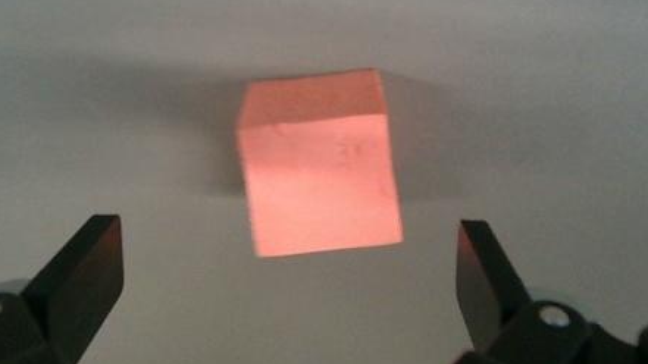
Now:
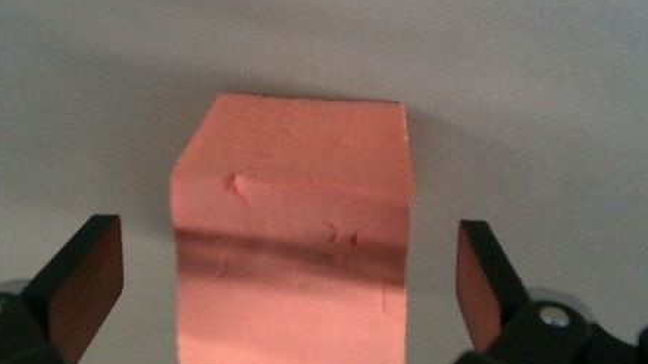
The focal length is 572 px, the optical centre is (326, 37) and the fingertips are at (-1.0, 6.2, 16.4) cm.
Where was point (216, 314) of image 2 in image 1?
[277, 213]
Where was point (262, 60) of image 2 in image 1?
[275, 54]
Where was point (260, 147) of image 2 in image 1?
[287, 106]
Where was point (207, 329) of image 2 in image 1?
[273, 224]
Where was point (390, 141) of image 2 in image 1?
[369, 91]
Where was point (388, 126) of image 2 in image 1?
[367, 83]
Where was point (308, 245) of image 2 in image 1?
[328, 158]
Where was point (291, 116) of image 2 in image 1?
[302, 87]
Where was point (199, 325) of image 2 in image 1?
[267, 222]
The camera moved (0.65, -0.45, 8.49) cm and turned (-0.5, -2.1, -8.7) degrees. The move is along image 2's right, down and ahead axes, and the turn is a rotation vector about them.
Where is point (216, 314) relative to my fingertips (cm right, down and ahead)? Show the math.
In image 1: (277, 213)
Lens distortion: small
Corrected for the turn = (277, 213) rotated by (0.5, 2.1, 8.7) degrees = (273, 199)
Shift in y = 199 - 314 = -115 px
Pixels from centre = 199 - 37 = 162 px
Depth = (focal length · move down - pixels from centre · move ahead) / shift = (572 · (-0.45) - 162 · 8.49) / (-115) = (-257.4 - 1375.38) / (-115) = -1632.78 / (-115) = 14.2 cm
Right of the camera = (x - centre x) · depth / focal length = (216 - 326) · 14.2 / 572 = -2.7 cm
Down from the camera = (y - centre y) · depth / focal length = (314 - 37) · 14.2 / 572 = 6.9 cm
Offset = (right, down, depth) - fingertips = (-2.7, 6.9, 14.2) - (-1.0, 6.2, 16.4) = (-1.7, 0.7, -2.2) cm
Is that point where the fingertips would close? yes
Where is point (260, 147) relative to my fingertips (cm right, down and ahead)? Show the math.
In image 1: (287, 106)
Lens distortion: small
Corrected for the turn = (287, 106) rotated by (0.5, 2.1, 8.7) degrees = (298, 96)
Shift in y = 96 - 147 = -51 px
Pixels from centre = 96 - 37 = 59 px
Depth = (focal length · move down - pixels from centre · move ahead) / shift = (572 · (-0.45) - 59 · 8.49) / (-51) = (-257.4 - 500.91) / (-51) = -758.31 / (-51) = 14.9 cm
Right of the camera = (x - centre x) · depth / focal length = (260 - 326) · 14.9 / 572 = -1.7 cm
Down from the camera = (y - centre y) · depth / focal length = (147 - 37) · 14.9 / 572 = 2.9 cm
Offset = (right, down, depth) - fingertips = (-1.7, 2.9, 14.9) - (-1.0, 6.2, 16.4) = (-0.7, -3.3, -1.5) cm
Is that point where the fingertips would close? no
